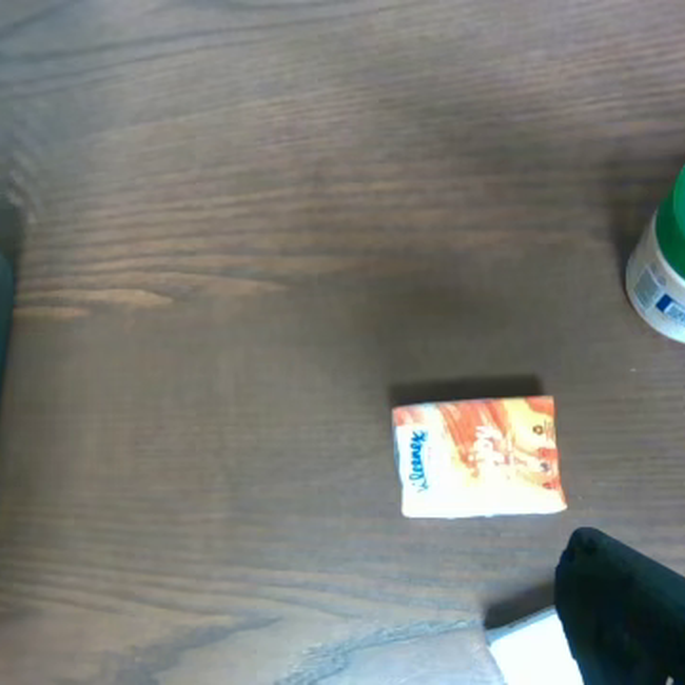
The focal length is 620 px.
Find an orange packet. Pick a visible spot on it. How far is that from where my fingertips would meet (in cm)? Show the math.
Where the fingertips would meet: at (255, 562), depth ≈ 9.5 cm
Orange packet: at (474, 444), depth ≈ 28.3 cm
Ahead = object depth - fingertip depth = 28.3 - 9.5 = 18.8 cm
Right of the fingertips ≈ 9.8 cm
Down from the fingertips ≈ 1.2 cm
Total distance = sqrt(ahead^2 + right^2 + down^2) = sqrt(18.8^2 + 9.8^2 + 1.2^2) = 21.2 cm
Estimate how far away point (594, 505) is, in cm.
28.8
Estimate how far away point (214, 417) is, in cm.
35.6
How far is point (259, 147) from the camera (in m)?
0.403
